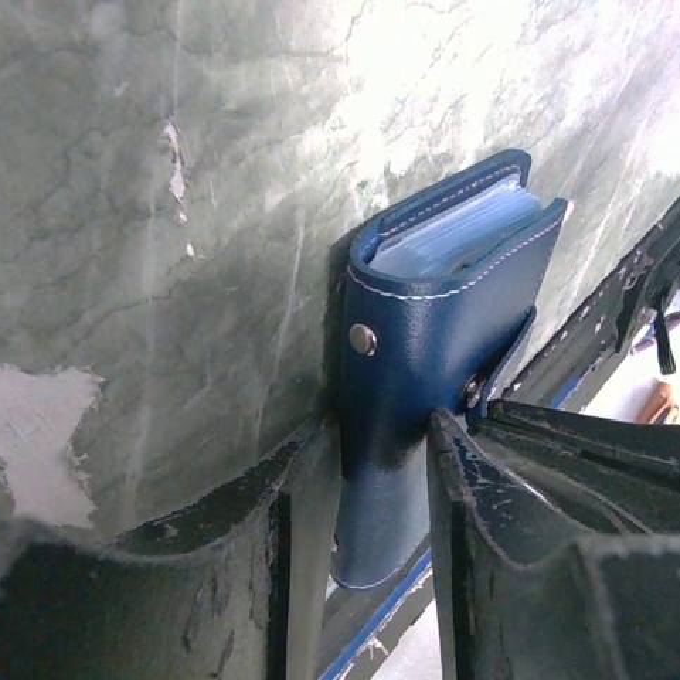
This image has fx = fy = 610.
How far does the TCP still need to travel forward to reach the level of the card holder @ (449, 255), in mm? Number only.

17

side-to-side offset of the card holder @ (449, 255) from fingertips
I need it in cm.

right 1.6

